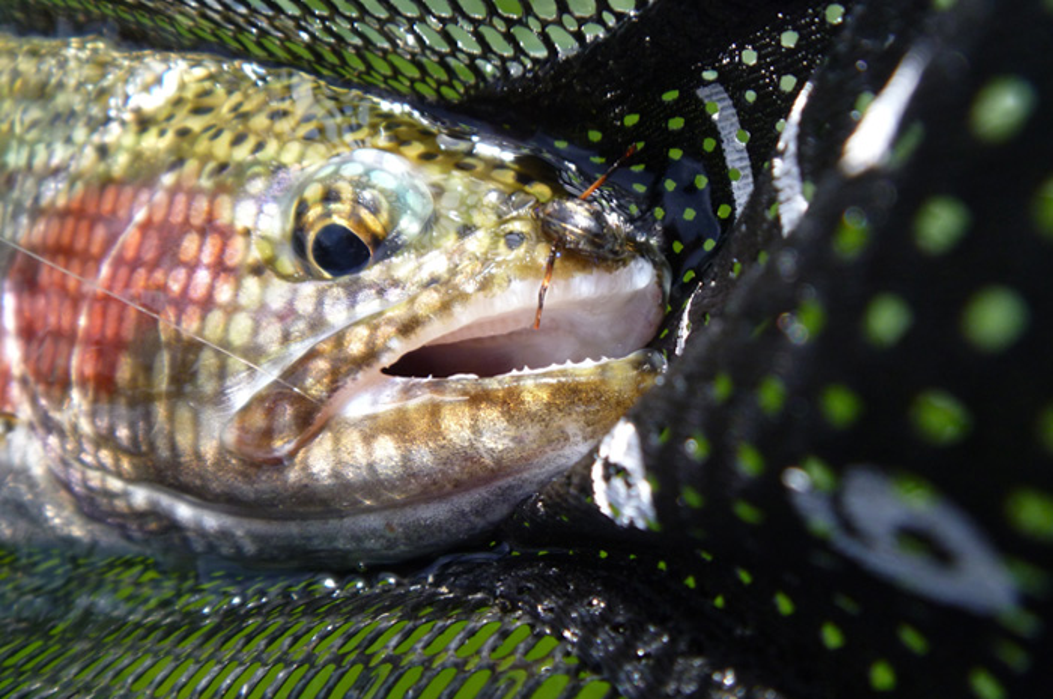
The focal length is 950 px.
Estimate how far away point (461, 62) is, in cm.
15.4
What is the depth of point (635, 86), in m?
0.142
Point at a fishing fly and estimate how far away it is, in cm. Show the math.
Pixel: (579, 230)
Edges: (534, 328), (634, 143)
Size in pixels = √((634 − 534)² + (328 − 143)²) = 210 px
Real size ≈ 2.8 cm
Distance = focal length × real size / size in pixels = 950 × 2.8 / 210 = 12.7 cm
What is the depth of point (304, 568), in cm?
14.6
